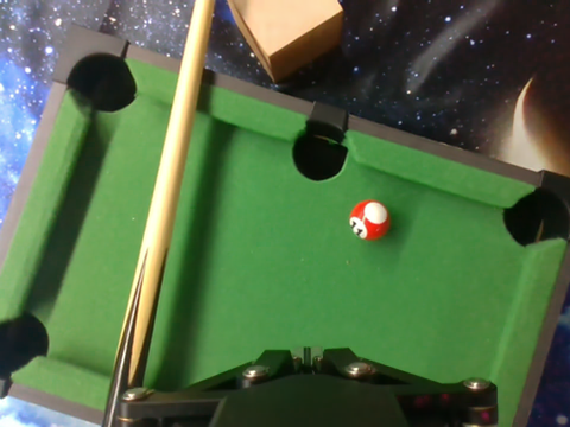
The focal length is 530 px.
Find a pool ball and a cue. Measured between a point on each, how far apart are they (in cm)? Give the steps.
Pool ball: pixel (369, 217), depth ≈ 32.1 cm
Cue: pixel (130, 365), depth ≈ 32.0 cm
Difference in the image plane ≈ 16.8 cm
Depth difference = 32.1 - 32.0 = 0.1 cm
Total distance = sqrt(difference in the image plane^2 + depth difference^2) = sqrt(16.8^2 + 0.1^2) = 16.8 cm
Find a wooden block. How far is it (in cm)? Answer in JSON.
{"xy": [291, 29], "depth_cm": 34.6}
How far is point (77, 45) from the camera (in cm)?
32.9
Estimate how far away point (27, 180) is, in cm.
32.7
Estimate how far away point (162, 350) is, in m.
0.34
